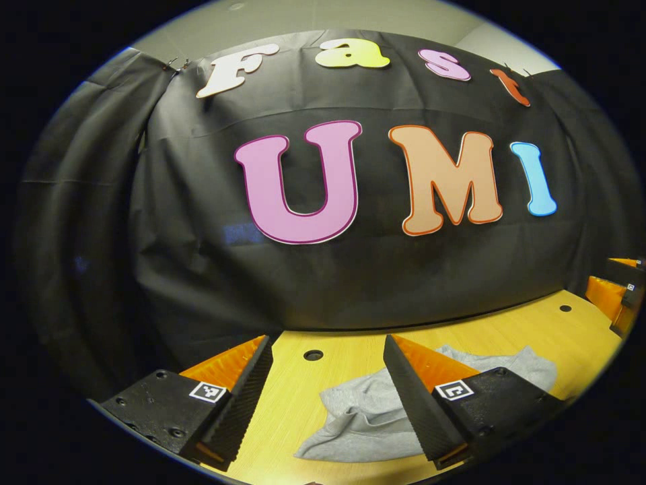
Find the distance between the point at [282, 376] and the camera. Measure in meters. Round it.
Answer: 0.40 m
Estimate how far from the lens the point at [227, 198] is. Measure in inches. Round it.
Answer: 19 in
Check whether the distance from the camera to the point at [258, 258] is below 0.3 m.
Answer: Nope
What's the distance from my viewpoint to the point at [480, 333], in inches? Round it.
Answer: 16 in
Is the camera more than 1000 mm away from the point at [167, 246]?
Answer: Nope
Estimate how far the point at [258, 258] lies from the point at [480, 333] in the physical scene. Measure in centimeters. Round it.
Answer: 63 cm
